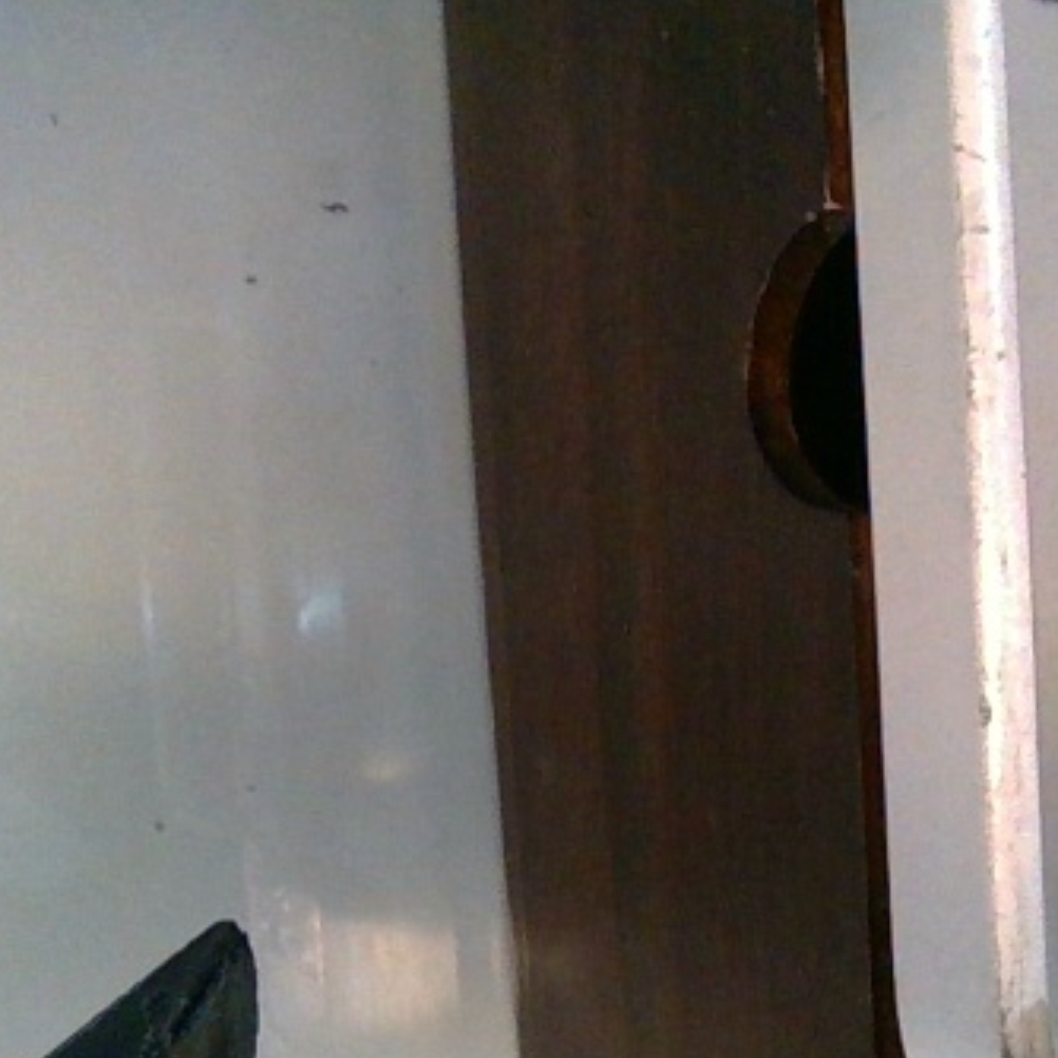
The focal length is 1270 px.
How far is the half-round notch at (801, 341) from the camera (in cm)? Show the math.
True size ≈ 3.5 cm
Edge pixels: (795, 231), (811, 503)
Size in pixels = √((811 - 795)² + (503 - 231)²) = 272 px
Distance = focal length · true size / size in pixels = 1270 · 3.5 / 272 = 16.3 cm
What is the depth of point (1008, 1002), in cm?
10.6
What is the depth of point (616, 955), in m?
0.220
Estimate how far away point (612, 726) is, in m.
0.214
